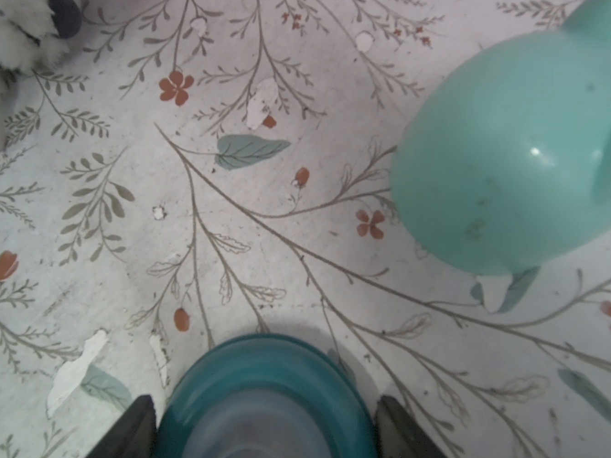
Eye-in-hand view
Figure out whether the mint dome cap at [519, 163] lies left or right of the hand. Right.
